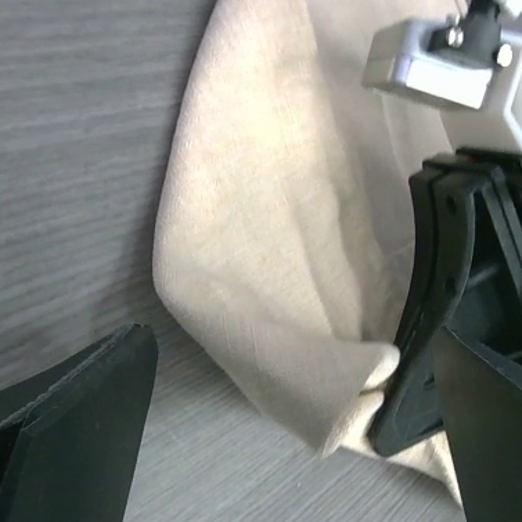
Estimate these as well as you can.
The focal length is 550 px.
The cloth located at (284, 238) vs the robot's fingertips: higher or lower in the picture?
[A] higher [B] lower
[A] higher
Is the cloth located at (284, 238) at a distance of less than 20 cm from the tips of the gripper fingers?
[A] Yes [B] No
[A] Yes
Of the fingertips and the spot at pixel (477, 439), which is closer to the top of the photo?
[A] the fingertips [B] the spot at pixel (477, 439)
[A] the fingertips
